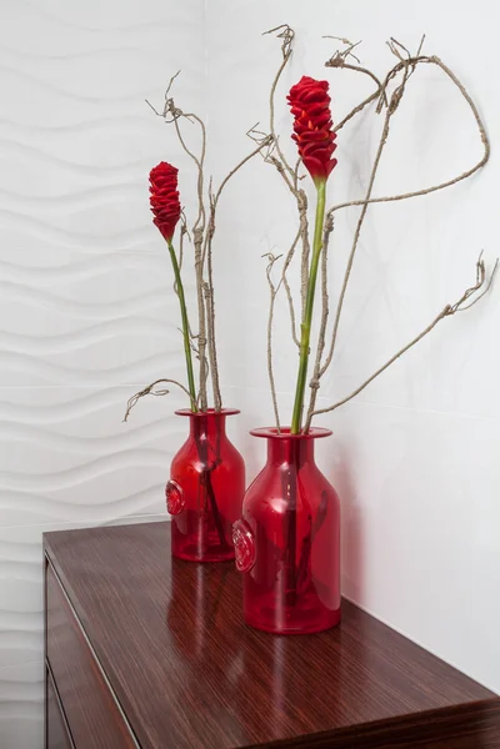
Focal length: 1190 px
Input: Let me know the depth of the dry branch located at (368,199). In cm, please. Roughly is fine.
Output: Looks like 156 cm.
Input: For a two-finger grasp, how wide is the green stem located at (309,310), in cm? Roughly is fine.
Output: 1 cm or so.
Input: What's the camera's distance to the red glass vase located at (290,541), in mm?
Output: About 1526 mm.
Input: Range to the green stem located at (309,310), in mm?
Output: Roughly 1520 mm.
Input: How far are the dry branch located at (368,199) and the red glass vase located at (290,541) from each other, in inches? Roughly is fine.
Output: Looks like 18 in.
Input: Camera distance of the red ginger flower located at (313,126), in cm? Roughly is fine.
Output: 146 cm.
